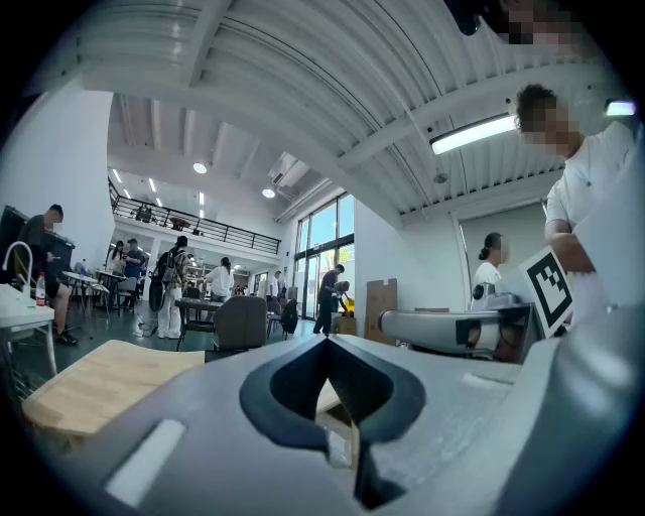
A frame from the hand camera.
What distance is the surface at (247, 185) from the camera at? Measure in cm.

About 628.4 centimetres from the camera.

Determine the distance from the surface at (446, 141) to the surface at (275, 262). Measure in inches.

That's roughly 276.8 inches.

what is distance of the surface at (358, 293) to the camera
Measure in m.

About 3.504 metres from the camera.

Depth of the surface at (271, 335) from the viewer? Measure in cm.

About 299.6 centimetres from the camera.

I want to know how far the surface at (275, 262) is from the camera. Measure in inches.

Its depth is about 275.3 inches.

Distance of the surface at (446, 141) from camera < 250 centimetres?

yep

